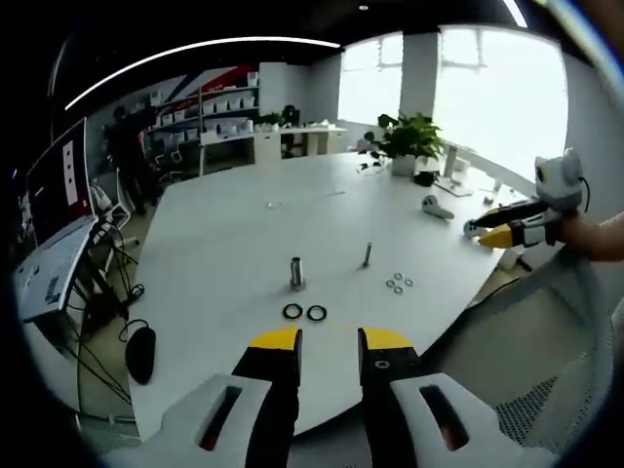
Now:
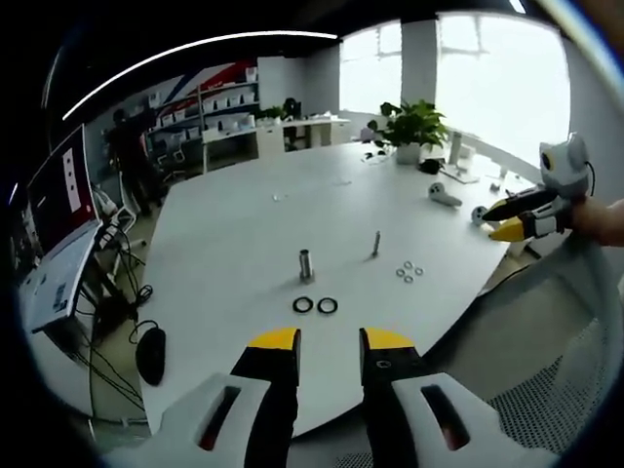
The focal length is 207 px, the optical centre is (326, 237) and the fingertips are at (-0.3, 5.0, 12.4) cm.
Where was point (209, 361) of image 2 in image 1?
[198, 363]
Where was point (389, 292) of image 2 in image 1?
[379, 302]
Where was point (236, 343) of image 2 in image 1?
[225, 347]
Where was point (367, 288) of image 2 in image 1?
[357, 297]
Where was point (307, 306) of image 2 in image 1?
[297, 312]
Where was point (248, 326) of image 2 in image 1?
[238, 330]
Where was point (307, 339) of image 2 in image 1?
[306, 342]
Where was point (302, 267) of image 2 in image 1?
[293, 275]
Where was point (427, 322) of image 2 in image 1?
[417, 330]
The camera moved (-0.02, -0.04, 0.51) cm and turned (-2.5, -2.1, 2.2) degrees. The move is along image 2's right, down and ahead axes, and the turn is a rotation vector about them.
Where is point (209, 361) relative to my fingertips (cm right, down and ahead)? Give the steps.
In image 1: (198, 363)
Lens distortion: too large to triangulate
Estimated depth: about 23.2 cm
Right of the camera: about -17.7 cm
Down from the camera: about 18.6 cm
Offset = (right, down, depth) - fingertips = (-17.7, 18.6, 23.2) - (-0.3, 5.0, 12.4) = (-17.4, 13.6, 10.8) cm
Is that point where the fingertips would close? no
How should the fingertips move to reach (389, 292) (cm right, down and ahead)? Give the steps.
In image 1: (379, 302)
Lens distortion: small
With the camera's turn undone = (379, 302) rotated by (2.5, 2.1, -2.2) degrees = (389, 291)
Disparity in y = 291 - 292 = -1 px, too small to triangulate
Estimated depth: about 34.2 cm
Right of the camera: about 11.0 cm
Down from the camera: about 9.5 cm
Offset = (right, down, depth) - fingertips = (11.0, 9.5, 34.2) - (-0.3, 5.0, 12.4) = (11.3, 4.5, 21.8) cm
Is that point where the fingertips would close? no
